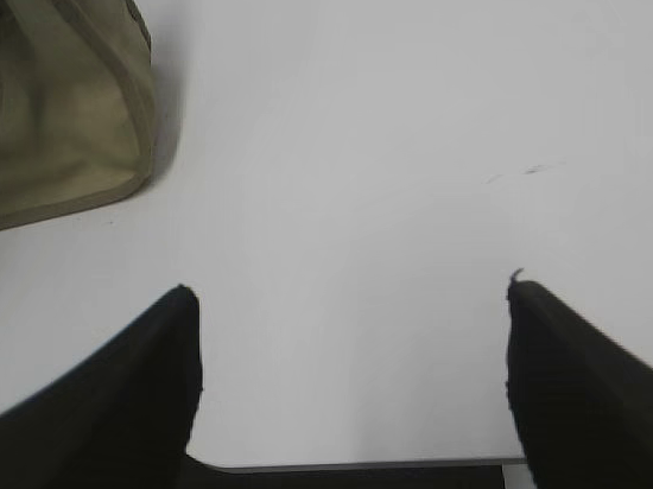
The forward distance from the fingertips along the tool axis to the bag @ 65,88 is 11.0in.
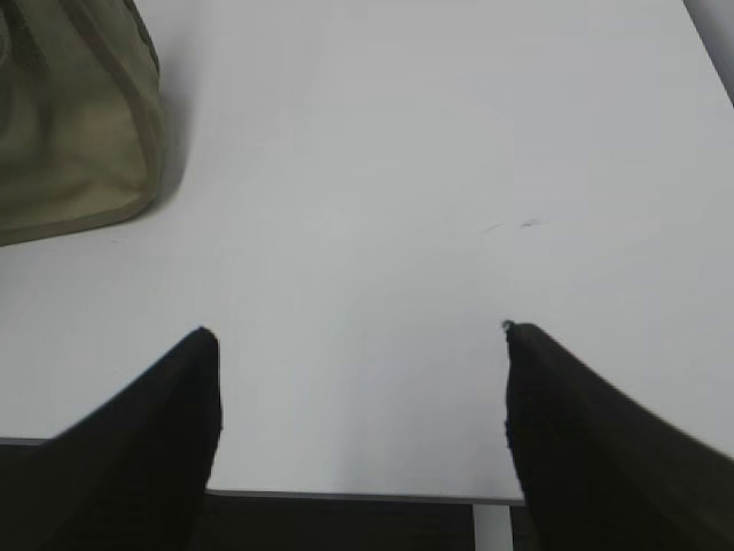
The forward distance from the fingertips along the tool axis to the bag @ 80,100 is 10.9in.
